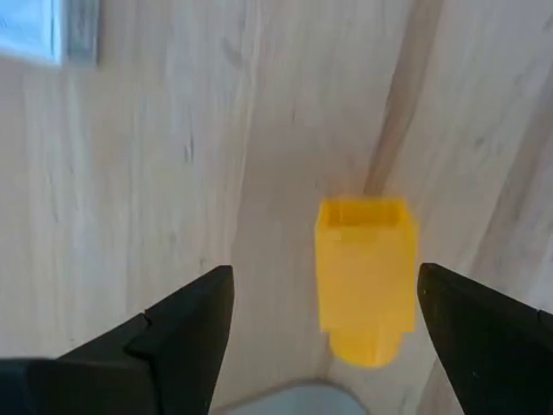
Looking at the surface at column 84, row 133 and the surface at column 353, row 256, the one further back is the surface at column 84, row 133.
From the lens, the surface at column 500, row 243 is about 5 inches away.
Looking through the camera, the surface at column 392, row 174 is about 5 inches away.
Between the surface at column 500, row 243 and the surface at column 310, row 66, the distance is 4 inches.
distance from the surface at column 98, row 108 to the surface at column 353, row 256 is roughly 4 inches
